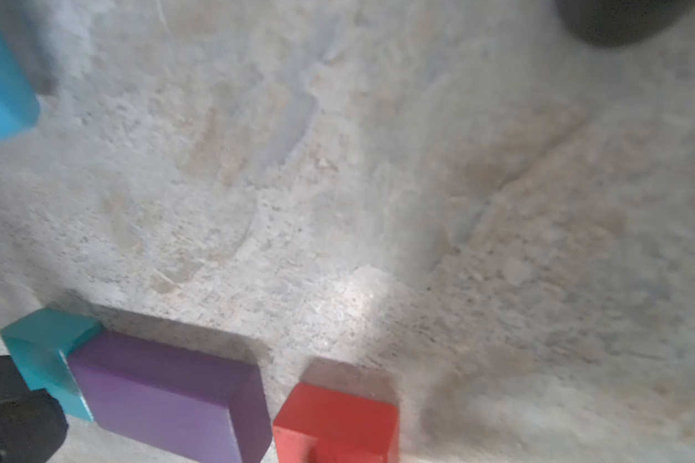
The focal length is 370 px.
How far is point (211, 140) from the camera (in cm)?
8.2
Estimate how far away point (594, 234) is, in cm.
6.7
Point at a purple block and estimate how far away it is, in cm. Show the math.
Location: (167, 400)
Edge pixels: (154, 445), (186, 349)
Apparent size = sqrt((186 - 154)^2 + (445 - 349)^2) = 101 px
True size: about 3.0 cm
Depth = focal length * true size / apparent size = 370 * 3.0 / 101 = 11.0 cm
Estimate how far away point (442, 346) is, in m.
0.087
